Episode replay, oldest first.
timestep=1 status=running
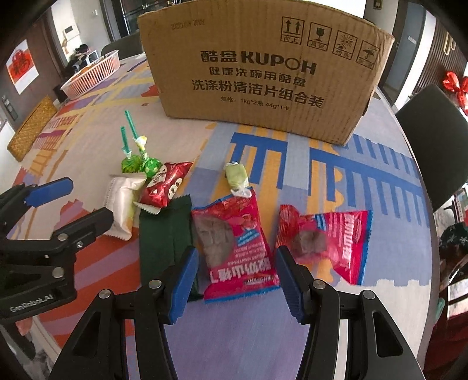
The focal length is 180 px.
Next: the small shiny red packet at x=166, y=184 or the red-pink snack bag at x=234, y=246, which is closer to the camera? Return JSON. {"estimate": "red-pink snack bag"}
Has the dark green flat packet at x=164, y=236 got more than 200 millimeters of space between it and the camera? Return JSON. {"estimate": false}
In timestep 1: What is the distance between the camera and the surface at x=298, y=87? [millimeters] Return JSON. {"estimate_mm": 135}
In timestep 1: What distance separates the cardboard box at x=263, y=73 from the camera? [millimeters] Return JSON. {"estimate_mm": 131}
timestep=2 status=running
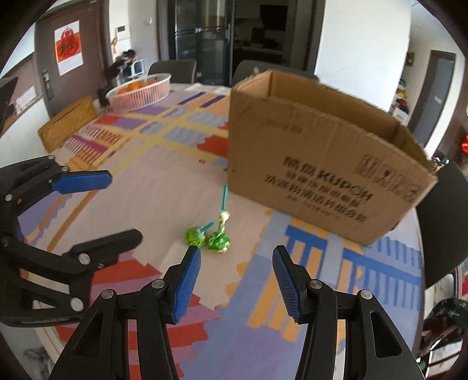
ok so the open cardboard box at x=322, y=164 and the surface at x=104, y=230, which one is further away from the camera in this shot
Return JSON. {"estimate": "surface at x=104, y=230"}
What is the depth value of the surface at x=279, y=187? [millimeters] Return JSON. {"estimate_mm": 210}
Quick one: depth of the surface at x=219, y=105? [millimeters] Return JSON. {"estimate_mm": 478}
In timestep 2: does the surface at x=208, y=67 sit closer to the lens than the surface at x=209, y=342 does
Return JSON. {"estimate": false}
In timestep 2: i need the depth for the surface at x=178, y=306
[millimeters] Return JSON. {"estimate_mm": 67}
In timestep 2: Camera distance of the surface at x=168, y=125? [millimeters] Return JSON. {"estimate_mm": 393}
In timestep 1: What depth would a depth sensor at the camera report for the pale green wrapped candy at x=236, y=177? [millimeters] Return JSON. {"estimate_mm": 152}
